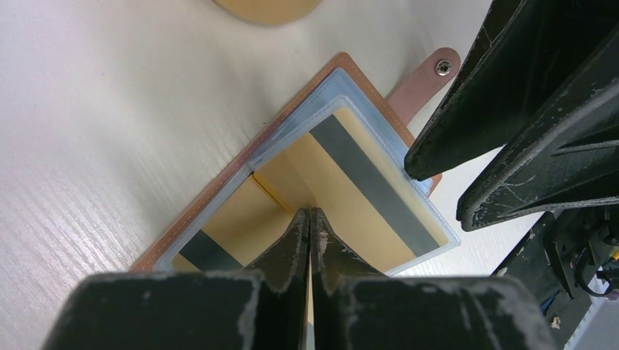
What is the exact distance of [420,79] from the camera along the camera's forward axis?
0.665ft

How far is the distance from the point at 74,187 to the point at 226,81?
0.079 meters

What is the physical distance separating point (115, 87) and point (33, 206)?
56 millimetres

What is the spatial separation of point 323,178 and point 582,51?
0.115 metres

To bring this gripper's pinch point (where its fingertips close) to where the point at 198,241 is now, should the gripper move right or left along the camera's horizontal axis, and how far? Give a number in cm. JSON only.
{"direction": "left", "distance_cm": 4.8}

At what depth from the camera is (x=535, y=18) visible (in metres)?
0.115

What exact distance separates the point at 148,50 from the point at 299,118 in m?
0.074

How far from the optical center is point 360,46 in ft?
0.612

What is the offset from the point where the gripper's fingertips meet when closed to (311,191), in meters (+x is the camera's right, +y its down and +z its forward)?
(0.000, -0.012, -0.007)

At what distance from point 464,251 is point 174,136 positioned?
206mm

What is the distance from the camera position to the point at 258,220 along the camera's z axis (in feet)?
0.476

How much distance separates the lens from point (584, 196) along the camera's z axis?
11.0 cm

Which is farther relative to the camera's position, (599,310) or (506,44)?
(599,310)

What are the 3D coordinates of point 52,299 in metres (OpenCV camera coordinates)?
(-0.102, 0.048, 0.122)

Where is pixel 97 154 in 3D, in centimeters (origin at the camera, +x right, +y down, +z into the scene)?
(-8.9, -0.9, 12.9)

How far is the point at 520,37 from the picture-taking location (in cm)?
11.6

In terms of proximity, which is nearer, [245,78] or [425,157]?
[425,157]

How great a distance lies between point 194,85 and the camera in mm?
145

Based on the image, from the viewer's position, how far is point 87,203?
12.7 centimetres

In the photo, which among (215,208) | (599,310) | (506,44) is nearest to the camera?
(506,44)

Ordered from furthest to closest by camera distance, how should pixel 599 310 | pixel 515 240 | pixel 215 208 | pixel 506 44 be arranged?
pixel 599 310 → pixel 515 240 → pixel 215 208 → pixel 506 44

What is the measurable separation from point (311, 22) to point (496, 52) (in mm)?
97

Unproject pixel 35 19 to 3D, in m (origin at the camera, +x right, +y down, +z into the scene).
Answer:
(-0.107, -0.060, 0.120)

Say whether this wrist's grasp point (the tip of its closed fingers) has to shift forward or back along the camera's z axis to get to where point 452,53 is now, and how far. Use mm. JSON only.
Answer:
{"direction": "forward", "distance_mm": 48}

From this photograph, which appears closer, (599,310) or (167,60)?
(167,60)

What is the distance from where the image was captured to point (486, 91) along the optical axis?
12.3 centimetres

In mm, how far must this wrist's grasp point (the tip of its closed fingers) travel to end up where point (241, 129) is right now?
54
